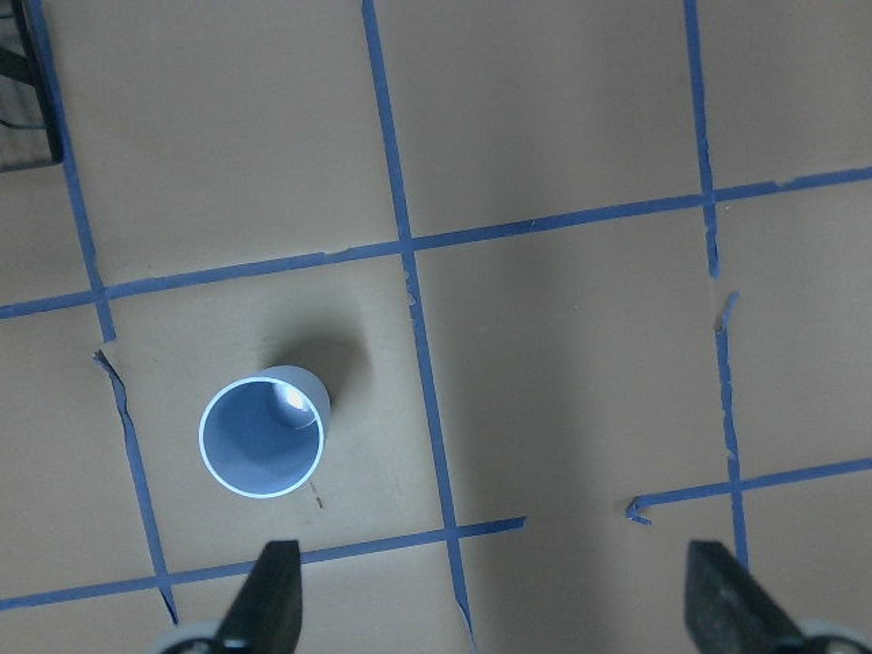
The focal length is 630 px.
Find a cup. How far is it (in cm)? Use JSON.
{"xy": [262, 436], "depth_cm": 48.8}
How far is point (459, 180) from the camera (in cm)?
48.8
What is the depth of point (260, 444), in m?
0.480
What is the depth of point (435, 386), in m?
0.508
